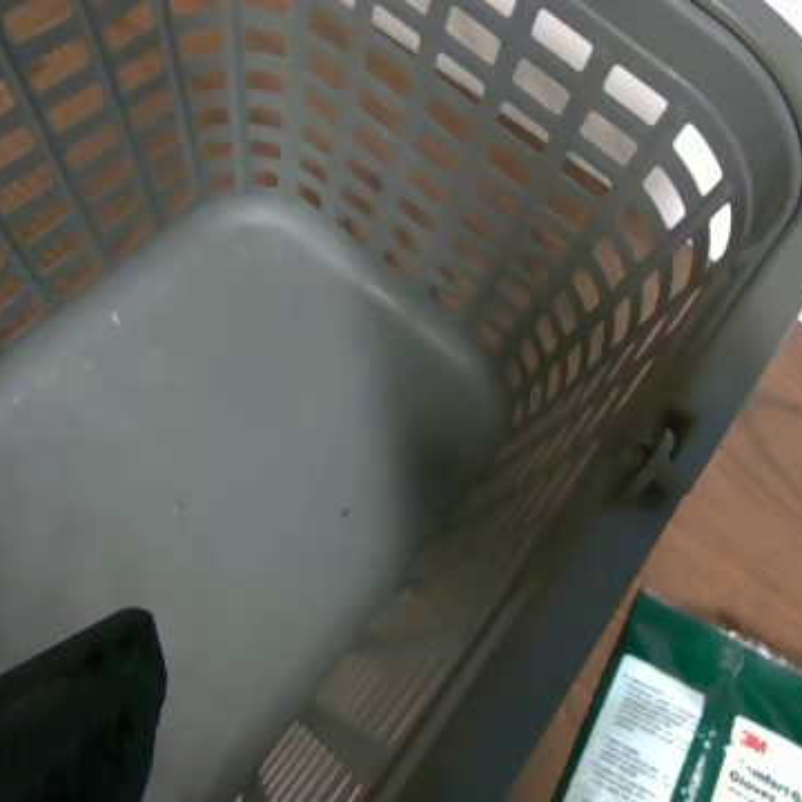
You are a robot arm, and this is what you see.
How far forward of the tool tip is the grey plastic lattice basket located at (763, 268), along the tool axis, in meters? It's 0.129 meters.
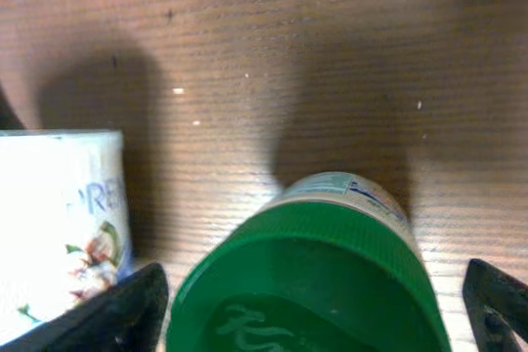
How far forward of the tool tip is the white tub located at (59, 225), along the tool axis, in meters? It's 0.023 meters.
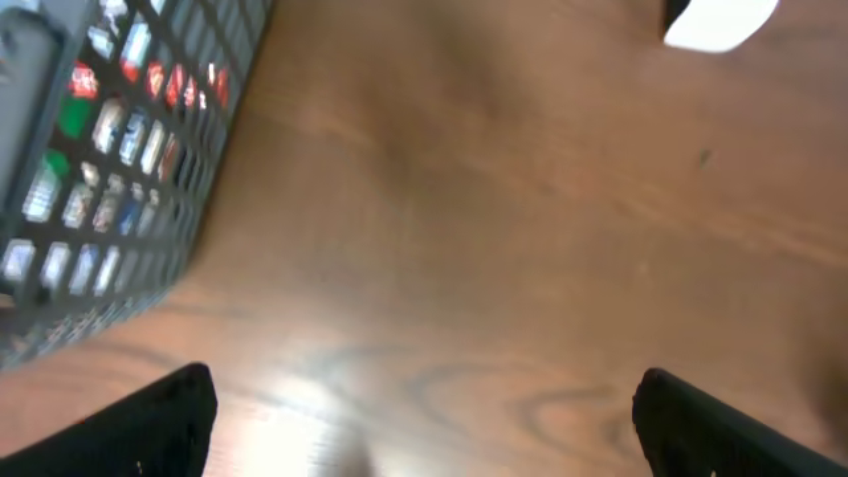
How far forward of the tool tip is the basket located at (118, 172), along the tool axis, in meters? It's 0.133 meters.
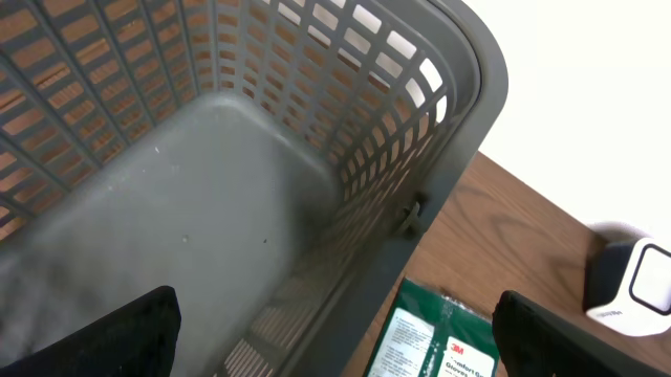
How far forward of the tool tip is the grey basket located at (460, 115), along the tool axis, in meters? It's 0.141 meters.
